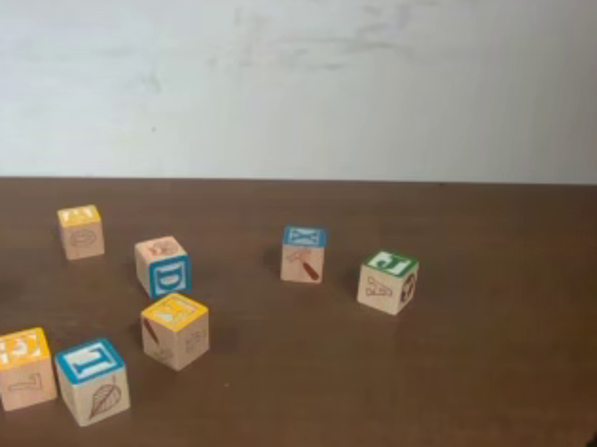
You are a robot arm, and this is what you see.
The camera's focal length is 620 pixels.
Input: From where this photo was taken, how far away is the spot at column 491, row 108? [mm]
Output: Measured from the camera, the spot at column 491, row 108 is 613 millimeters away.
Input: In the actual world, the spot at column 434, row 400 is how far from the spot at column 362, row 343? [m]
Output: The vector from the spot at column 434, row 400 to the spot at column 362, row 343 has a length of 0.061 meters.
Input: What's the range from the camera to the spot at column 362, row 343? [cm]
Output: Looking through the camera, the spot at column 362, row 343 is about 40.0 centimeters away.
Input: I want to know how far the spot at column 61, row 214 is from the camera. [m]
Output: In camera coordinates, the spot at column 61, row 214 has a depth of 0.466 meters.
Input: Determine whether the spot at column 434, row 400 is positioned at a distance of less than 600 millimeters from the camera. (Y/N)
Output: Y
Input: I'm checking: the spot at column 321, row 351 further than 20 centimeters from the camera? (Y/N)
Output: Y
